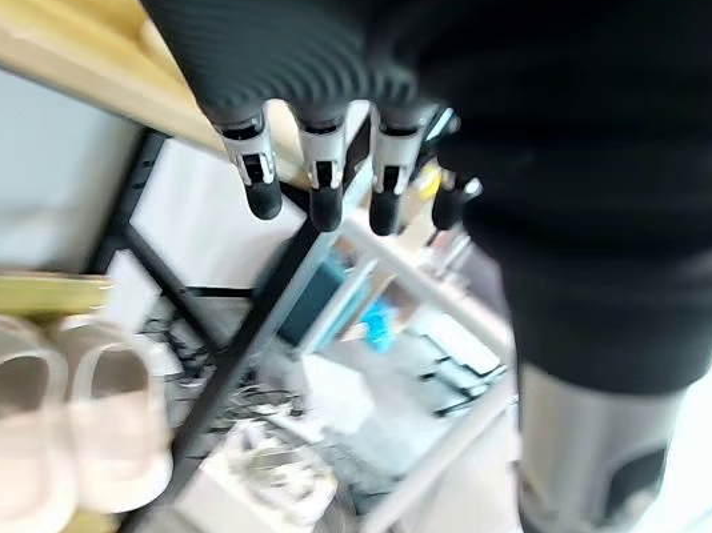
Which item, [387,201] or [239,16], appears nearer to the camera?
[239,16]

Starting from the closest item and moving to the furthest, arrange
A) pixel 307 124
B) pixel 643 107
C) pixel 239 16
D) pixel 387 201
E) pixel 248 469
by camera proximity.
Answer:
pixel 643 107 → pixel 239 16 → pixel 307 124 → pixel 387 201 → pixel 248 469

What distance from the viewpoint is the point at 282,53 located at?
7.4 centimetres

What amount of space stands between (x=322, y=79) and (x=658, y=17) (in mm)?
54

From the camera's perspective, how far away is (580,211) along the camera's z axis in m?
0.052

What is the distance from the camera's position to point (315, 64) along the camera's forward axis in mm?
75

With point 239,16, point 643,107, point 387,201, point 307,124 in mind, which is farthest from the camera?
point 387,201

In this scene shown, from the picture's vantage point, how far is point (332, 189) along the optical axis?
19.5cm

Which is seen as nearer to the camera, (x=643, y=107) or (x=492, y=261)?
(x=643, y=107)

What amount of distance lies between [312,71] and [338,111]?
4.8 centimetres

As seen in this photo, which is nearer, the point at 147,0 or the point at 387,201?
the point at 147,0

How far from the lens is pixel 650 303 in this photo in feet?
0.170

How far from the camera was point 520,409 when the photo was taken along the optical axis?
85 millimetres

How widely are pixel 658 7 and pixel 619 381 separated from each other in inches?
1.92

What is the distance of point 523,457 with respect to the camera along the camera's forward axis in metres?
0.087

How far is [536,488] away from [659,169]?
0.072 m

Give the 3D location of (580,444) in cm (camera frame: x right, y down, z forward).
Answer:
(4.0, 3.2, 6.9)

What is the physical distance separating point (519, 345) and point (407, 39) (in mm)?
52

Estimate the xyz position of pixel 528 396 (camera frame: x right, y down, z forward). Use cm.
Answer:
(3.4, 2.6, 7.7)

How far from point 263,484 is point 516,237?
1.058m

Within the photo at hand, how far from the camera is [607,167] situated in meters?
0.047

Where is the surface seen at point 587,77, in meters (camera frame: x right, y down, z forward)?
(0.026, -0.021, 0.046)

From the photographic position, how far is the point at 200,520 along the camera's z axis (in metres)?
0.912
